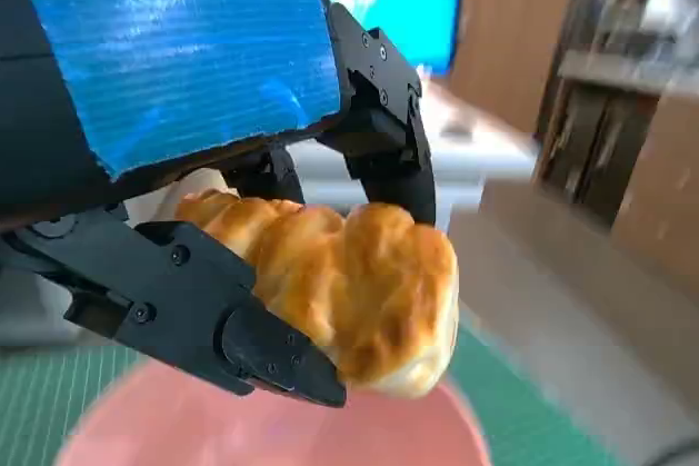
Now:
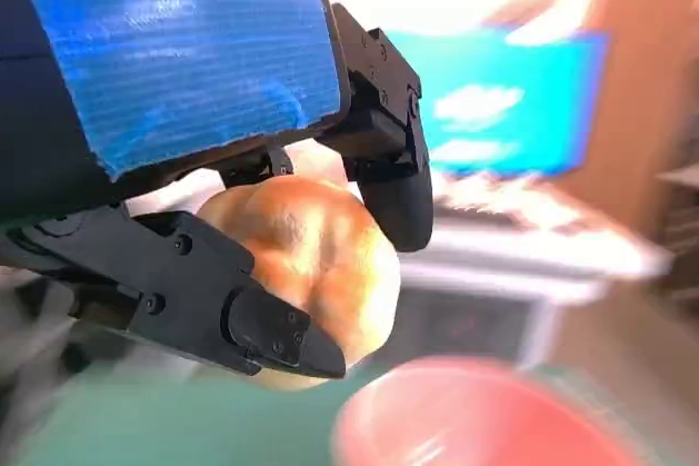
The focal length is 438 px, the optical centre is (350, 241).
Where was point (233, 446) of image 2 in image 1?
[82, 398]
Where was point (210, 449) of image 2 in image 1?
[50, 407]
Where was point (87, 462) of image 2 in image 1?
out of view
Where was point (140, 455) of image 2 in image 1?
out of view
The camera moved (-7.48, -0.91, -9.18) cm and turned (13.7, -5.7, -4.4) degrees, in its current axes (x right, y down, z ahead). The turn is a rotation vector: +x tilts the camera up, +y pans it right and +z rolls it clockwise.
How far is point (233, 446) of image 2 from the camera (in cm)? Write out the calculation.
Match in image 1: (82, 398)
Lens distortion: small
Corrected for the turn = (82, 398) rotated by (-13.7, 5.7, 4.4) degrees = (96, 494)
Disparity in x = 96 - 233 = -137 px
Pixels from centre = 96 - 350 = -254 px
Depth = (focal length * move right - pixels from centre * move ahead) / disparity = (438 * (-7.48) - (-254) * (-9.18)) / (-137) = (-3276.24 - 2331.72) / (-137) = -5607.96 / (-137) = 40.9 cm
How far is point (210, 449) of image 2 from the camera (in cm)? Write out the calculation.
Match in image 1: (50, 407)
Lens distortion: small
Corrected for the turn = (50, 407) rotated by (-13.7, 5.7, 4.4) degrees = (63, 500)
Disparity in x = 63 - 210 = -147 px
Pixels from centre = 63 - 350 = -287 px
Depth = (focal length * move right - pixels from centre * move ahead) / disparity = (438 * (-7.48) - (-287) * (-9.18)) / (-147) = (-3276.24 - 2634.66) / (-147) = -5910.9 / (-147) = 40.2 cm
